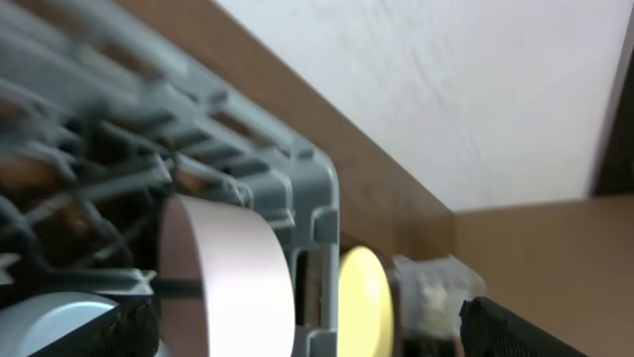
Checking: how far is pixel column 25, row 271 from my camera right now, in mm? Approximately 189 mm.
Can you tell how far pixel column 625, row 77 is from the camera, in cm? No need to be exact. The camera is 50 cm from pixel column 625, row 77.
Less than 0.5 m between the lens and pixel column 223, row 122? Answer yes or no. Yes
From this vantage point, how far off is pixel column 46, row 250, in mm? Roughly 200 mm.
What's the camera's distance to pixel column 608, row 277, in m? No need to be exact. Depth: 0.93 m.
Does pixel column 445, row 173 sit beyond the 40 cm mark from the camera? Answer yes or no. Yes
